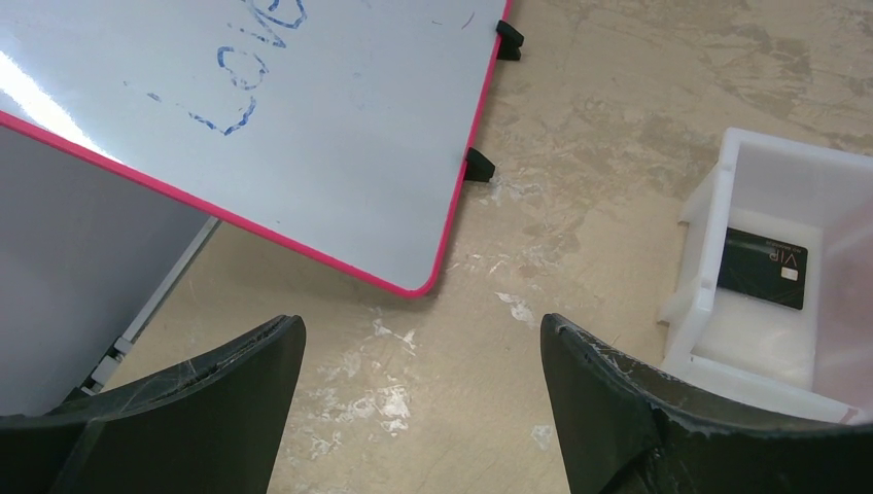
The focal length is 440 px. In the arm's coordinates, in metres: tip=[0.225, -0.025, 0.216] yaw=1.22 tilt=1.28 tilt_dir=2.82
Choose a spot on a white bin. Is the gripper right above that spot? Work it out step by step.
White bin: at (780, 357)
Where the gripper would land: (456, 401)
Gap right in the picture ≈ 0.236 m
Gap up in the picture ≈ 0.027 m
Picture right, in the arm's axes = (cos(yaw), sin(yaw)) = (cos(1.22), sin(1.22)) = (0.344, 0.939)
Picture up, in the arm's axes = (-sin(yaw), cos(yaw)) = (-0.939, 0.344)
Move = gap right * picture right + gap up * picture up = 0.236 * (0.344, 0.939) + 0.027 * (-0.939, 0.344) = (0.056, 0.231) m
New position = tip + move = (0.225, -0.025) + (0.056, 0.231) = (0.281, 0.206) m
Distance to move = sqrt(0.056^2 + 0.231^2) = 0.238 m
Lined up (within 0.02 m)? 0.238 >= 0.02, so no
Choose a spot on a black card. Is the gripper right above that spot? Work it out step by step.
Black card: at (762, 273)
Where the gripper would land: (456, 401)
Gap right in the picture ≈ 0.239 m
Gap up in the picture ≈ 0.091 m
Picture right, in the arm's axes = (cos(yaw), sin(yaw)) = (cos(1.22), sin(1.22)) = (0.344, 0.939)
Picture up, in the arm's axes = (-sin(yaw), cos(yaw)) = (-0.939, 0.344)
Move = gap right * picture right + gap up * picture up = 0.239 * (0.344, 0.939) + 0.091 * (-0.939, 0.344) = (-0.003, 0.256) m
New position = tip + move = (0.225, -0.025) + (-0.003, 0.256) = (0.222, 0.231) m
Distance to move = sqrt((-0.003)^2 + 0.256^2) = 0.256 m
Lined up (within 0.02 m)? 0.256 >= 0.02, so no
